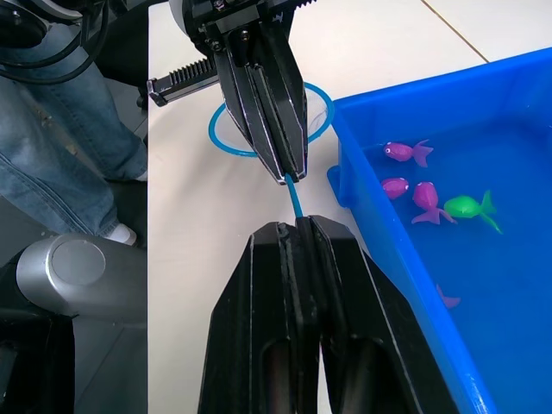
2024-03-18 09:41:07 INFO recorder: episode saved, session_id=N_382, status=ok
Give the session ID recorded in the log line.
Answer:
N_382
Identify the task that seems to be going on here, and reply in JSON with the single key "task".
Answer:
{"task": "handling a small net with a blue rim and handle using two robot grippers, apparently to scoop toy fish from a bin"}
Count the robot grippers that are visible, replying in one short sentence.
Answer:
There are two robot grippers visible.
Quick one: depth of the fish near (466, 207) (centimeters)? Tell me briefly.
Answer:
The z-distance from the camera to the fish near (466, 207) is 24.0 cm.
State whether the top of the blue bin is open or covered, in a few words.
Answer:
It is open.
